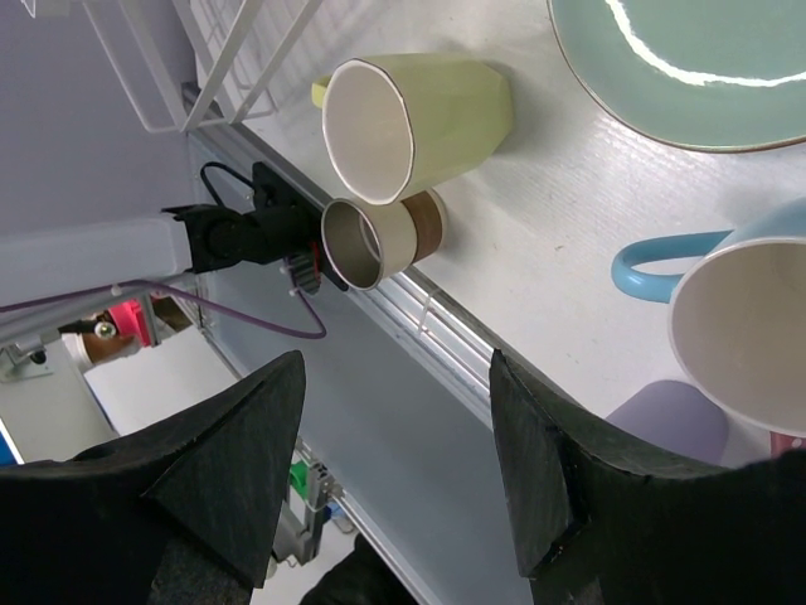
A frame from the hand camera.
Toward which side of the frame must the light blue mug at [737, 305] be moved to get to the yellow mug at [409, 120]? Say left or right.
Answer:
left
In the image, does the light blue mug at [737, 305] appear up or down from the yellow mug at [409, 120]?
Answer:
down
